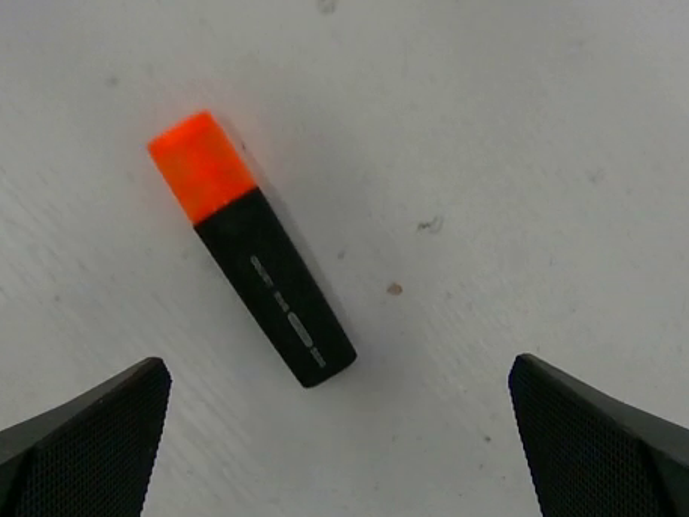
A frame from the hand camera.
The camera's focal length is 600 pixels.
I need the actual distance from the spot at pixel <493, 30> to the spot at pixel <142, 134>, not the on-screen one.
~0.135 m.
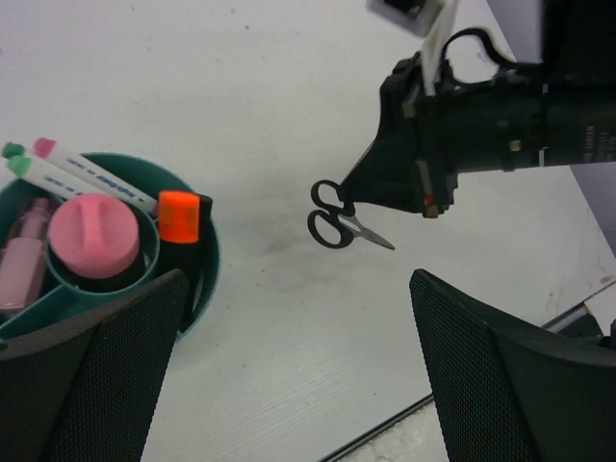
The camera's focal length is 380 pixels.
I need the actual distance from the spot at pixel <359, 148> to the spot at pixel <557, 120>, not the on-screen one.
~0.299 m.
